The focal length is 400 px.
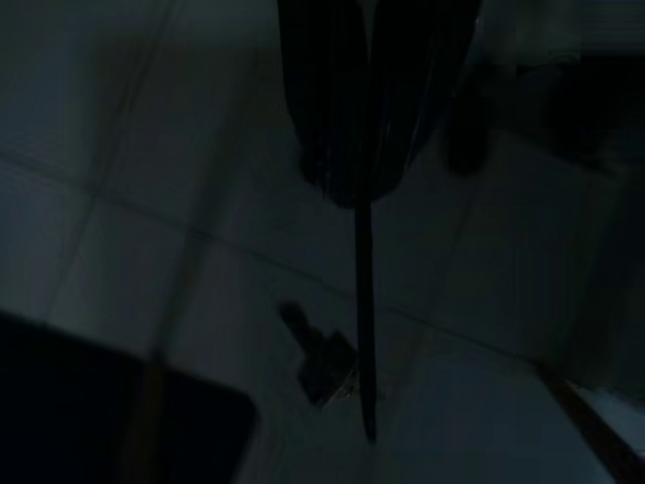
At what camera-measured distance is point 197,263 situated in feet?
2.25

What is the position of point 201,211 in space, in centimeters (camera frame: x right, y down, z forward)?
(-20.9, -6.5, 68.3)

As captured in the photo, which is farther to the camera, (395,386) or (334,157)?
(395,386)

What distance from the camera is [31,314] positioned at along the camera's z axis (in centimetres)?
68.1

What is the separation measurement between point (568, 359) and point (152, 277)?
0.79m

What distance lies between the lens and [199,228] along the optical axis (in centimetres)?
68.4

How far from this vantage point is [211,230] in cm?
68.5

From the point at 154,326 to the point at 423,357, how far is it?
480 mm

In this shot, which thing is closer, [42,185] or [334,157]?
[334,157]

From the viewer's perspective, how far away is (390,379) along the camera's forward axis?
718 mm

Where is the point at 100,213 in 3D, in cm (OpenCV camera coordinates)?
(-37.9, -6.1, 67.3)

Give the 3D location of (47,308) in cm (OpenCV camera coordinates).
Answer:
(-47.5, 10.2, 68.0)

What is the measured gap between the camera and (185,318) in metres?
0.69

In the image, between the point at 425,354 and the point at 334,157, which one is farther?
the point at 425,354

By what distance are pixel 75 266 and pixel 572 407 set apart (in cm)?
84.3

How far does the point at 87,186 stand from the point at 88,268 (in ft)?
0.46

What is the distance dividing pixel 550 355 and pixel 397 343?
312 mm

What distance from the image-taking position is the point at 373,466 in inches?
28.80

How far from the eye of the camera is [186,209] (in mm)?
681

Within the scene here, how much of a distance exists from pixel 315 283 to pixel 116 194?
37.3 centimetres

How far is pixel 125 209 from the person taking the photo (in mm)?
675
